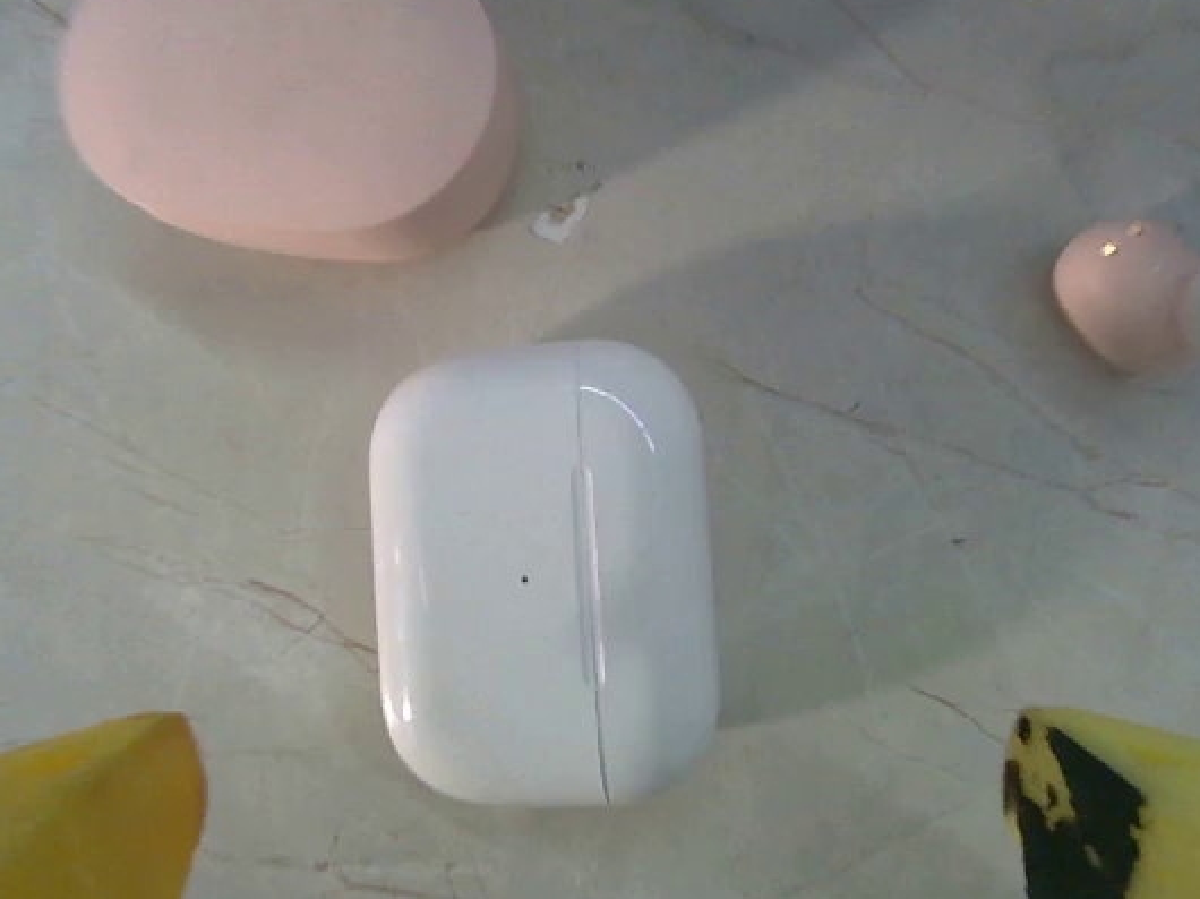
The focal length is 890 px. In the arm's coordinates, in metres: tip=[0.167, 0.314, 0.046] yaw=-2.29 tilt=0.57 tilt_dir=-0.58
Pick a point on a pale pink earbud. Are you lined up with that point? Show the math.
Pale pink earbud: at (1130, 290)
Going straight down, the gripper lands at: (611, 727)
Error right in the picture ≈ 0.066 m
Error up in the picture ≈ 0.052 m
Picture right, in the arm's axes = (cos(yaw), sin(yaw)) = (cos(-2.29), sin(-2.29)) = (-0.659, -0.752)
Picture up, in the arm's axes = (-sin(yaw), cos(yaw)) = (0.752, -0.659)
Move = error right × picture right + error up × picture up = 0.066 × (-0.659, -0.752) + 0.052 × (0.752, -0.659) = (-0.004, -0.084) m
Goal = tip + move = (0.167, 0.314) + (-0.004, -0.084) = (0.163, 0.230) m
Distance to move = √((-0.004)² + (-0.084)²) = 0.084 m
Lined up (within 0.02 m)? 0.084 ≥ 0.02, so no
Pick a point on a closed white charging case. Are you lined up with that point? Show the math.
Closed white charging case: at (546, 567)
Going straight down, the gripper lands at: (611, 727)
Error right in the picture ≈ -0.008 m
Error up in the picture ≈ 0.020 m
Picture right, in the arm's axes = (cos(yaw), sin(yaw)) = (cos(-2.29), sin(-2.29)) = (-0.659, -0.752)
Picture up, in the arm's axes = (-sin(yaw), cos(yaw)) = (0.752, -0.659)
Move = error right × picture right + error up × picture up = -0.008 × (-0.659, -0.752) + 0.020 × (0.752, -0.659) = (0.020, -0.007) m
Goal = tip + move = (0.167, 0.314) + (0.020, -0.007) = (0.187, 0.307) m
Distance to move = √(0.020² + (-0.007)²) = 0.021 m
Lined up (within 0.02 m)? 0.021 ≥ 0.02, so no
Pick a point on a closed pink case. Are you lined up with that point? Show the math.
Closed pink case: at (281, 87)
Going straight down, the gripper lands at: (611, 727)
Error right in the picture ≈ -0.041 m
Error up in the picture ≈ 0.080 m
Picture right, in the arm's axes = (cos(yaw), sin(yaw)) = (cos(-2.29), sin(-2.29)) = (-0.659, -0.752)
Picture up, in the arm's axes = (-sin(yaw), cos(yaw)) = (0.752, -0.659)
Move = error right × picture right + error up × picture up = -0.041 × (-0.659, -0.752) + 0.080 × (0.752, -0.659) = (0.087, -0.022) m
Goal = tip + move = (0.167, 0.314) + (0.087, -0.022) = (0.254, 0.292) m
Distance to move = √(0.087² + (-0.022)²) = 0.090 m
Lined up (within 0.02 m)? 0.090 ≥ 0.02, so no
